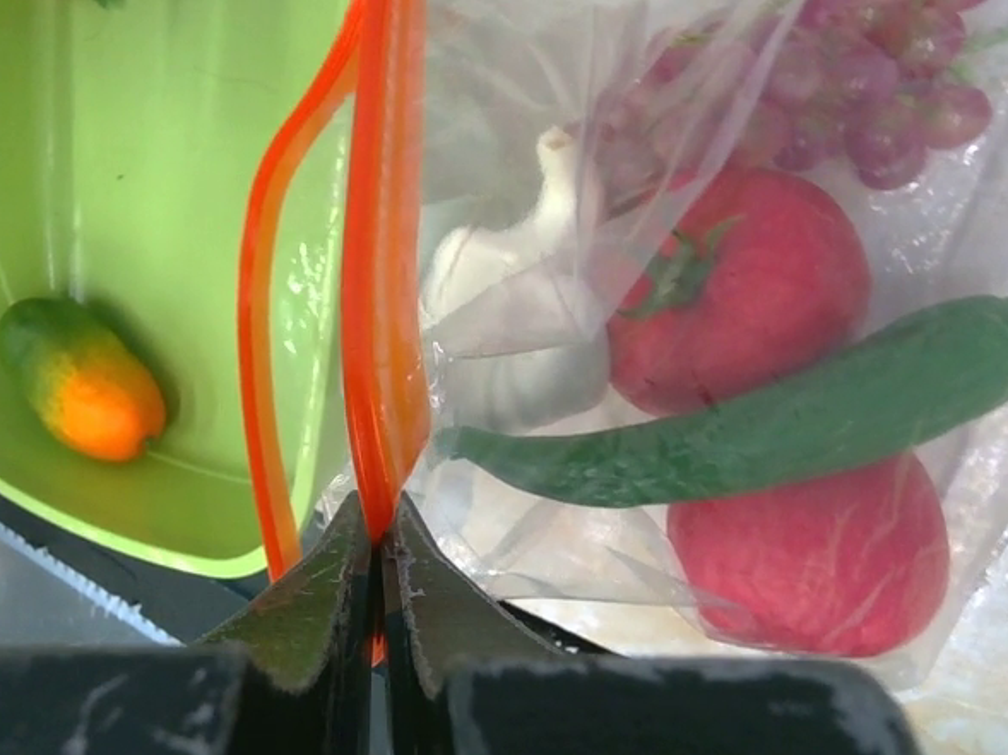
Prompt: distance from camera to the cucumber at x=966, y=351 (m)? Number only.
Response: 0.202

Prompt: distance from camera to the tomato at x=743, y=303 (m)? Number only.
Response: 0.228

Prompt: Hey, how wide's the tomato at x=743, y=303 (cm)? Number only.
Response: 5.7

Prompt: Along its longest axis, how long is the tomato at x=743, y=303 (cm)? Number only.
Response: 8.9

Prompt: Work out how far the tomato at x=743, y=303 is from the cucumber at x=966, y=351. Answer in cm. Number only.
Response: 5.9

